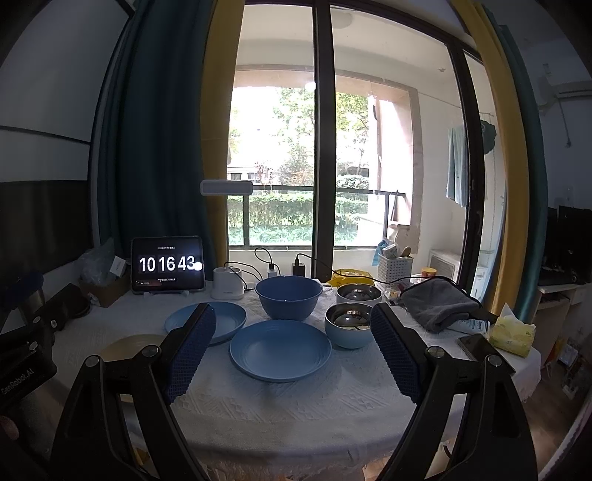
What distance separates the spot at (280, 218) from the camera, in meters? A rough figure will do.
Approximately 2.25 meters

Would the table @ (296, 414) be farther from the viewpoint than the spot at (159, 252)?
Nope

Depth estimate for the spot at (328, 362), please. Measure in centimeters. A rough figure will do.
Approximately 38 centimeters

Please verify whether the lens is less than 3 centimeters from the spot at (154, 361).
Nope

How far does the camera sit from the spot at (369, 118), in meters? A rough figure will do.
Approximately 2.04 meters

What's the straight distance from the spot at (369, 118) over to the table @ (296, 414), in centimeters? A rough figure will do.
Approximately 248 centimeters

